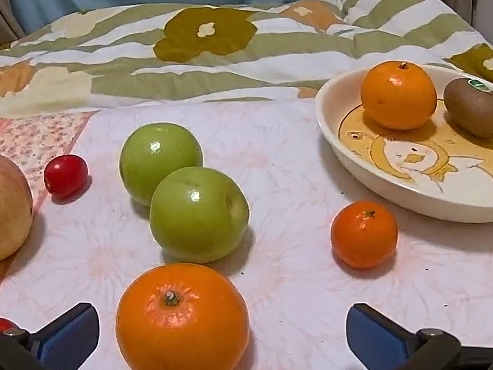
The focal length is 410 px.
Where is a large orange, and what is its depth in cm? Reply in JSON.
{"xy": [182, 327], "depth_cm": 15.6}
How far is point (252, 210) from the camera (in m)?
0.265
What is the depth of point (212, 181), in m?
0.218
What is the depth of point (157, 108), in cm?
38.7
